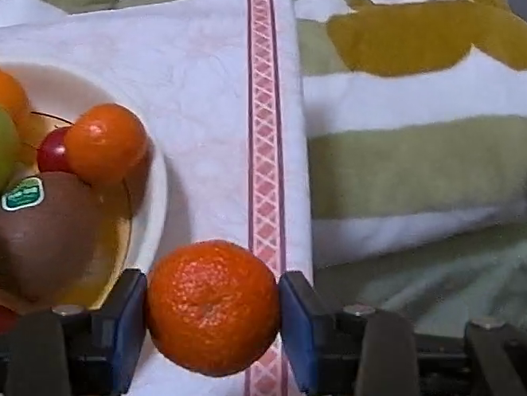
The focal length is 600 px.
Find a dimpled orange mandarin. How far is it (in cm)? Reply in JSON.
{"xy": [212, 307], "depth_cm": 13.0}
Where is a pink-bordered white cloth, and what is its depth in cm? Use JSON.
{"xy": [263, 100], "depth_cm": 33.5}
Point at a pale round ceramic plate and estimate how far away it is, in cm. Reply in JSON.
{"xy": [151, 204], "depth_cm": 25.9}
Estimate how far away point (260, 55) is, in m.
0.361
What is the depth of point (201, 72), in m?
0.359
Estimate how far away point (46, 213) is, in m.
0.243
